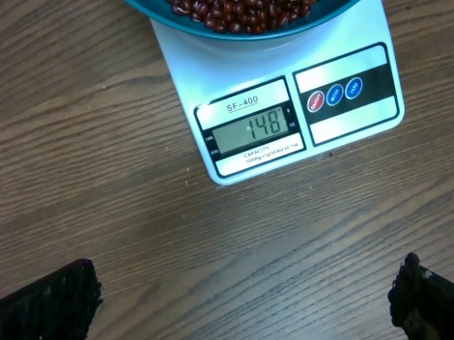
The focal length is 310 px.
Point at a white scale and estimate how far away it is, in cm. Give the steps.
Pixel: (288, 97)
Endpoints: (182, 105), (392, 49)
Apparent span = √((392 − 182)² + (105 − 49)²) = 217 px
Physical span ≈ 15.2 cm
Depth = focal length × physical span / apparent span = 310 × 15.2 / 217 = 21.7 cm
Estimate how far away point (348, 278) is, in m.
0.27
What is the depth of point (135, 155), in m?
0.24
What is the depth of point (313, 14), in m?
0.18
